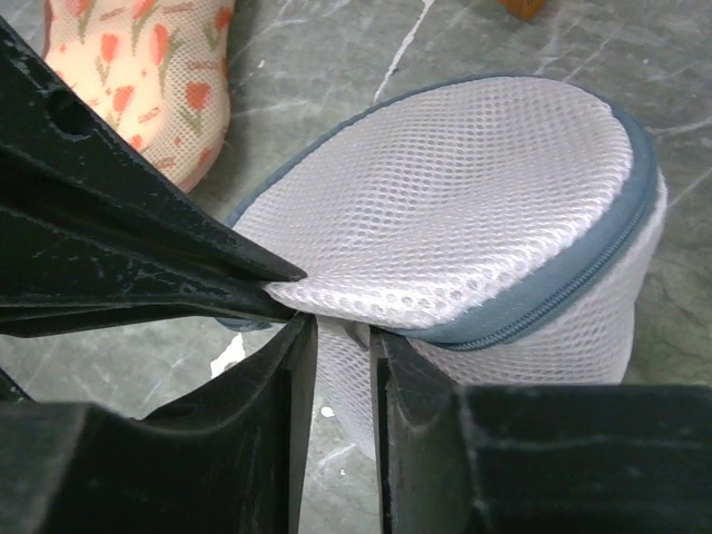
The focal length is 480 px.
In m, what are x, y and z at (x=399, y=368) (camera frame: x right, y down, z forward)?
(0.009, 0.020, 0.095)

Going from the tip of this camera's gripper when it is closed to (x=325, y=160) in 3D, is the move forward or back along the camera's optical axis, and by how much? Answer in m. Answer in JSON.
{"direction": "forward", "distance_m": 0.061}

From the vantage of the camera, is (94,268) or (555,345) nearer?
(94,268)

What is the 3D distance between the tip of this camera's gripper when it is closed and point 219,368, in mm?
221

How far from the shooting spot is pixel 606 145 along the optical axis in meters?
0.151

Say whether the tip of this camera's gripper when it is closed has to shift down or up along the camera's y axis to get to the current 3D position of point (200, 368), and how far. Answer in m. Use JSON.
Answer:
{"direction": "down", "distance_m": 0.055}

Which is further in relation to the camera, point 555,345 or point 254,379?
point 555,345

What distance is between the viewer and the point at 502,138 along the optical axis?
17.9 centimetres

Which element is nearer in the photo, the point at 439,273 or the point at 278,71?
the point at 439,273

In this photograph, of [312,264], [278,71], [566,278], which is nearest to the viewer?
[566,278]

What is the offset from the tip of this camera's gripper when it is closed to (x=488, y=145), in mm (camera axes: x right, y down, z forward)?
(54, -64, 30)

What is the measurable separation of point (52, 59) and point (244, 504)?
0.434 metres

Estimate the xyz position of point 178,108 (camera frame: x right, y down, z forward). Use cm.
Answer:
(-12.2, -10.9, 33.1)

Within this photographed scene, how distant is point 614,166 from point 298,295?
9.9cm

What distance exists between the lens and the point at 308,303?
0.433ft

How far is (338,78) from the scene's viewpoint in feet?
1.152

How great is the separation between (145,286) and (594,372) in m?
0.136

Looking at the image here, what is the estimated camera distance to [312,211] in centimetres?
18.4

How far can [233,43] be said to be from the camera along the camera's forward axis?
0.386m

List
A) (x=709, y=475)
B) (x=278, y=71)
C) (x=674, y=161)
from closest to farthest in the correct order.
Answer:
(x=709, y=475) < (x=674, y=161) < (x=278, y=71)

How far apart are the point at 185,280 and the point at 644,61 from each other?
306 mm

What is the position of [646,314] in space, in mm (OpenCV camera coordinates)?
(163, 26, 266)

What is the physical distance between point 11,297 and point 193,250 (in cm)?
3.9

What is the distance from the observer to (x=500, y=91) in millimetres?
203

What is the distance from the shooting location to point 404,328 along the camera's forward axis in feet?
0.405

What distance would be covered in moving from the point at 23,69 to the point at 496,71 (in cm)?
29.6

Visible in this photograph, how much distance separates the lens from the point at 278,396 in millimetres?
95
